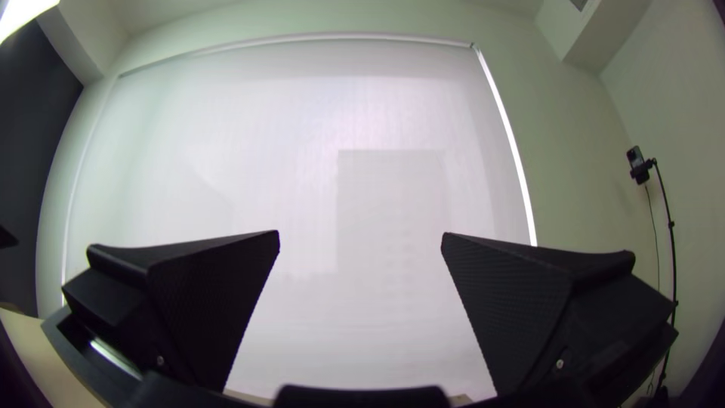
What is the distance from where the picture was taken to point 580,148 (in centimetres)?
77.6

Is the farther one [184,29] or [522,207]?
[184,29]

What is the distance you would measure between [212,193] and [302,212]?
28.8cm

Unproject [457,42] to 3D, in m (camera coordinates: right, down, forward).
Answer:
(0.397, -0.537, 0.927)

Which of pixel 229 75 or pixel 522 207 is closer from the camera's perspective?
pixel 522 207

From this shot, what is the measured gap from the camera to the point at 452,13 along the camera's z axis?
3.328 ft

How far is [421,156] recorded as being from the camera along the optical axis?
73.7 cm

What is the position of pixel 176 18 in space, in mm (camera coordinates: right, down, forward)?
(-1063, -886, 1007)

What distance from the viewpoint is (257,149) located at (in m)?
0.736

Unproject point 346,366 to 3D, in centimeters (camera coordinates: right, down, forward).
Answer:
(-3.6, 46.4, 49.2)

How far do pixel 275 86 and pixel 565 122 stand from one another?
1.151m

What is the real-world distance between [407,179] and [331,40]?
0.641 meters

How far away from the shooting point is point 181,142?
2.447 feet

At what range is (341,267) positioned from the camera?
60.6cm

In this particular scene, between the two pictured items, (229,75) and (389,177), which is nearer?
(389,177)

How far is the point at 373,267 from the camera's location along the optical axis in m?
0.607

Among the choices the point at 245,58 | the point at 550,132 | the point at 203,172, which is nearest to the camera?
the point at 203,172

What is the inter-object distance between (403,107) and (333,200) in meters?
0.373

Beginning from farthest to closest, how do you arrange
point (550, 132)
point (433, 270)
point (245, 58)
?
point (245, 58) → point (550, 132) → point (433, 270)

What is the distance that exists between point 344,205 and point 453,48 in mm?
787

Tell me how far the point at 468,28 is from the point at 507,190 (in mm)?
767

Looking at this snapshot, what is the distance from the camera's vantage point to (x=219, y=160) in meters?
0.720

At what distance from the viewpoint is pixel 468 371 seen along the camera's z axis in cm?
47.9
